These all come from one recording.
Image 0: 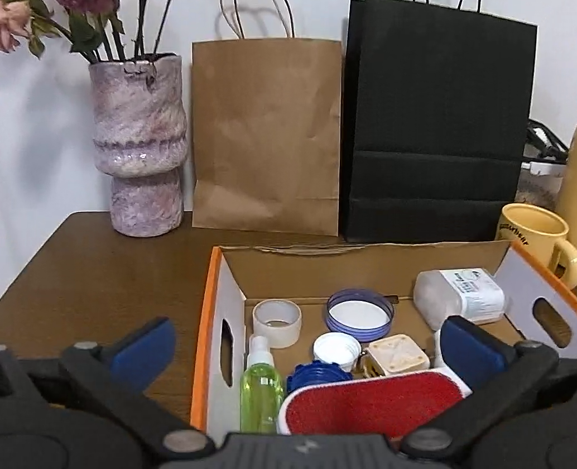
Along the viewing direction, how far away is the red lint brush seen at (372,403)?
25.8 centimetres

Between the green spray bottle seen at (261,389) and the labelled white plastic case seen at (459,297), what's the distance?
20.7 centimetres

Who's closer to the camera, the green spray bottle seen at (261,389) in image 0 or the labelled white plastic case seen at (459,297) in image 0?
The green spray bottle

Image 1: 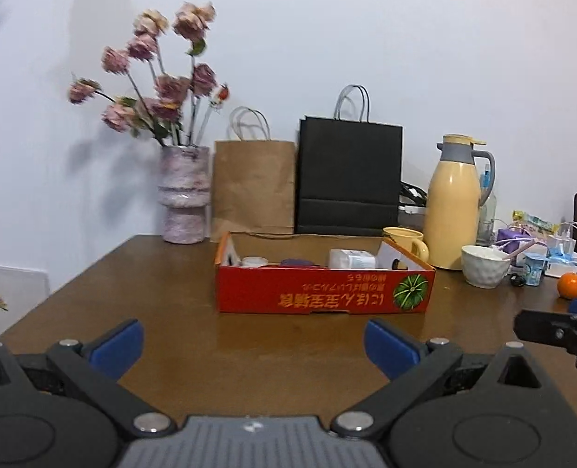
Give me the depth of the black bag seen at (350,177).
81.8 centimetres

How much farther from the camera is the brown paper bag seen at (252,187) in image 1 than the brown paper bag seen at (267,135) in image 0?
30.8 centimetres

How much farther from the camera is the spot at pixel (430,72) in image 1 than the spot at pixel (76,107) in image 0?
30.5 centimetres

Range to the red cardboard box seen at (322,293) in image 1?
47.7 centimetres

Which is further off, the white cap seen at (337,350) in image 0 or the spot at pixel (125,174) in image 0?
The spot at pixel (125,174) in image 0

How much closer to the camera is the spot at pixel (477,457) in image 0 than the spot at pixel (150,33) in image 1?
54.8 centimetres

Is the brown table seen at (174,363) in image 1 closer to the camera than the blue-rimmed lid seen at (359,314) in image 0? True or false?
True

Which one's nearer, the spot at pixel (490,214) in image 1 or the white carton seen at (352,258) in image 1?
The white carton seen at (352,258) in image 1

